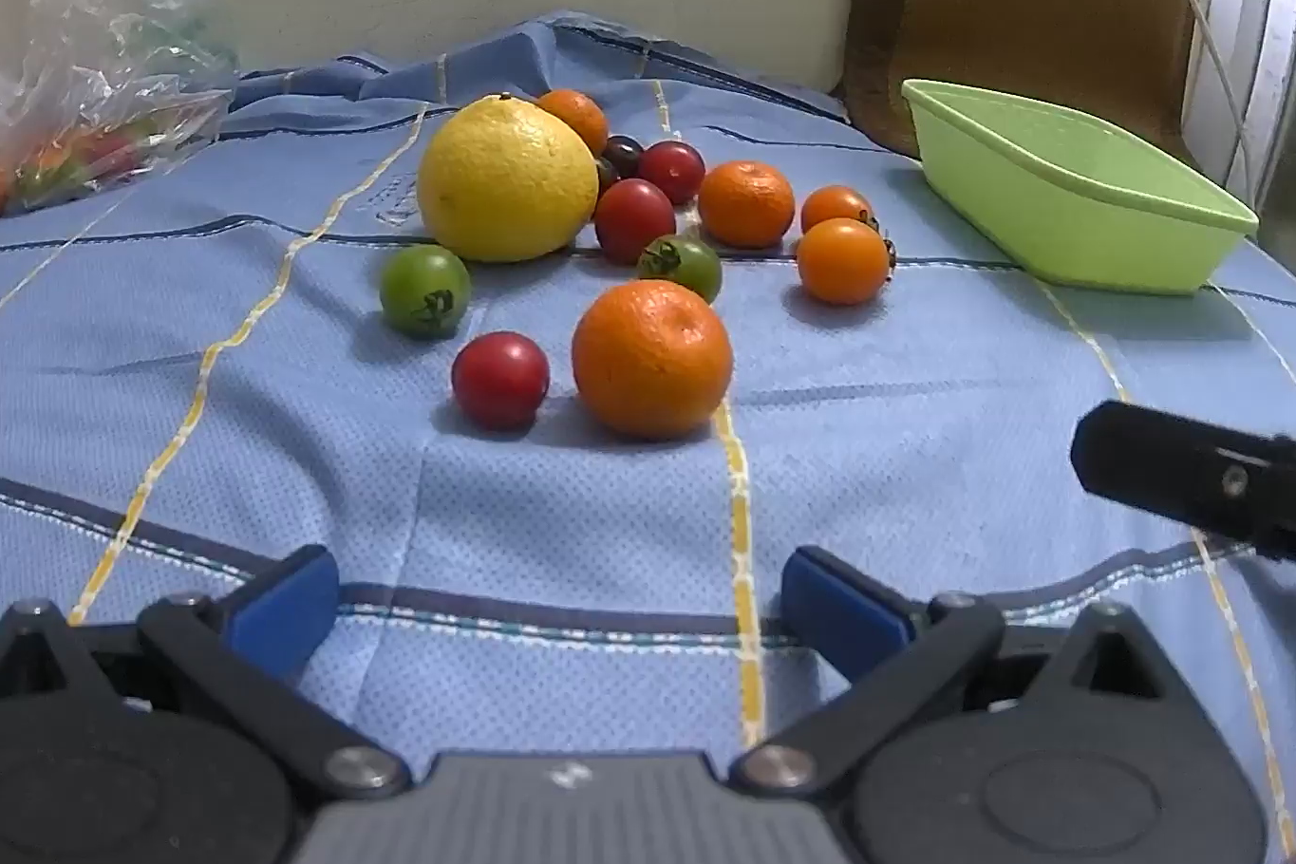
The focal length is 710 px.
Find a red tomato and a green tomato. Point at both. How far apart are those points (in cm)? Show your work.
Red tomato: at (501, 381), depth ≈ 18.3 cm
Green tomato: at (425, 291), depth ≈ 21.1 cm
Gap across the image ≈ 3.8 cm
Depth gap = 21.1 - 18.3 = 2.8 cm
Total distance = √(gap across the image² + depth gap²) = √(3.8² + 2.8²) = 4.7 cm
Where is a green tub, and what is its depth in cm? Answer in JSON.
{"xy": [1076, 196], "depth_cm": 22.3}
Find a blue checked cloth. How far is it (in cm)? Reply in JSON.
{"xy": [79, 404], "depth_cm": 19.6}
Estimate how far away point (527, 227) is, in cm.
24.2
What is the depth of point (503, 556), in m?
0.158
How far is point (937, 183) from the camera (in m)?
0.336
